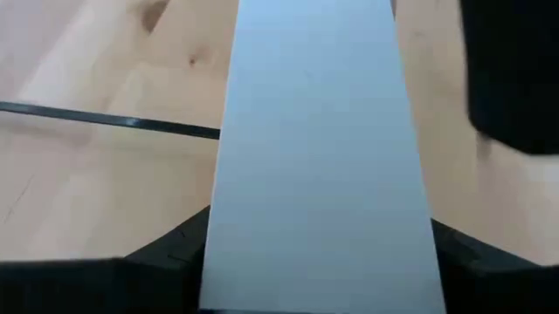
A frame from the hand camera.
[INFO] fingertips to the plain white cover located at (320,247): 42 millimeters
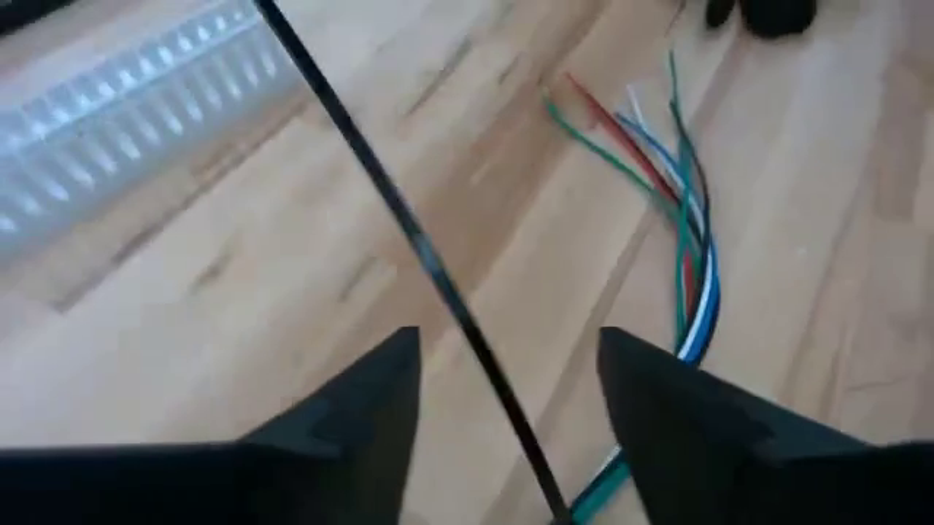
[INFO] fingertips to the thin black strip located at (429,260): 129 millimeters
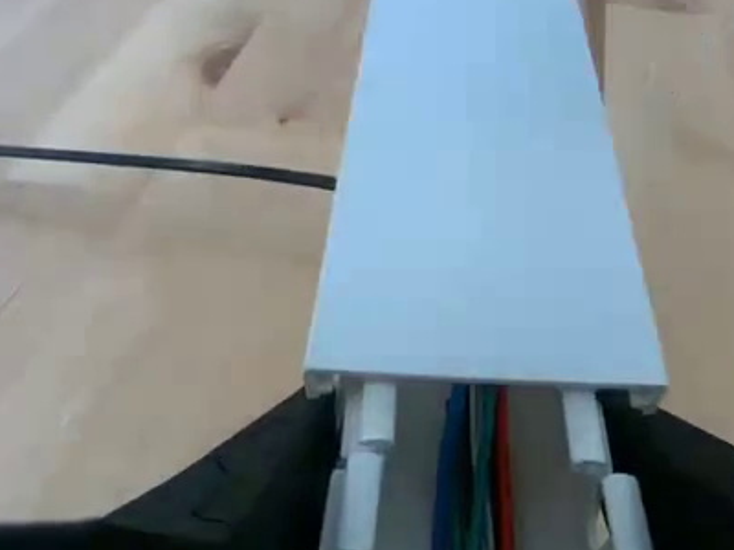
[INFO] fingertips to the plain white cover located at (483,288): 30 millimeters
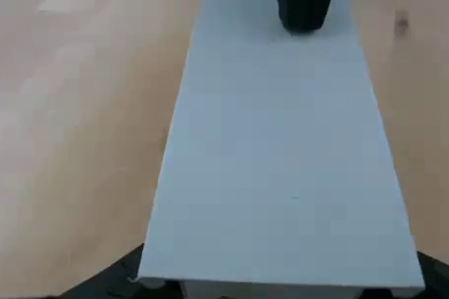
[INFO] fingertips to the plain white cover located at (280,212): 40 millimeters
